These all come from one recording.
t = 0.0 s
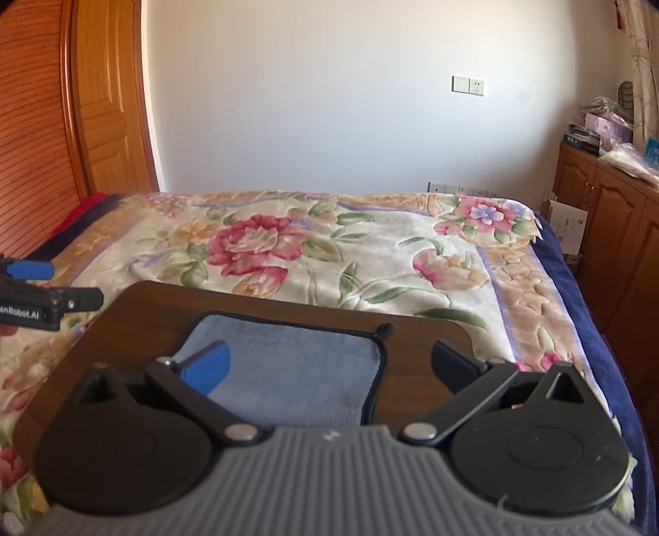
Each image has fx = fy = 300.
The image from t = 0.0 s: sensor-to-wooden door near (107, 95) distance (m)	1.175
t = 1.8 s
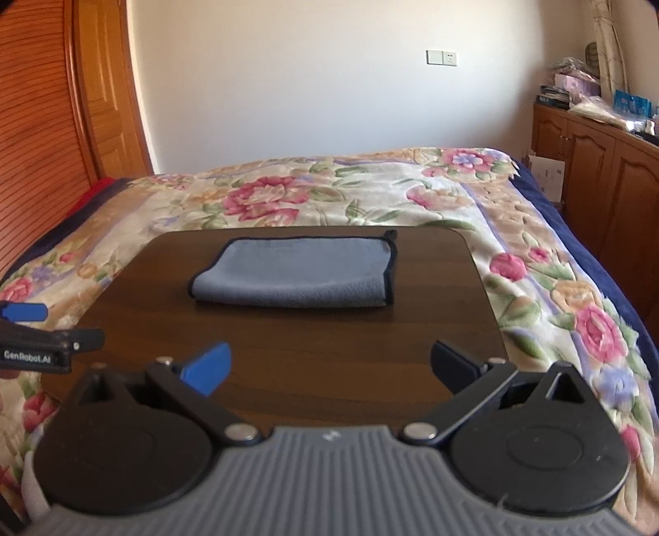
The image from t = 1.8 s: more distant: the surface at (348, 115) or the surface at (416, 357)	surface at (348, 115)
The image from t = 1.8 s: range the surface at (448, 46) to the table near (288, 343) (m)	1.719
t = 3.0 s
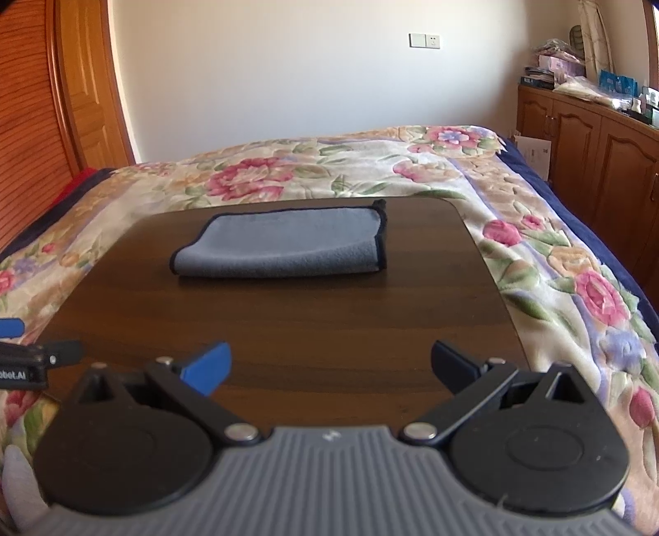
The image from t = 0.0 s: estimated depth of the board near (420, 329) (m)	0.453
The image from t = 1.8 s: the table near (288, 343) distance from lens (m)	0.355
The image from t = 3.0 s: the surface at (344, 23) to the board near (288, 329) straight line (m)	1.675
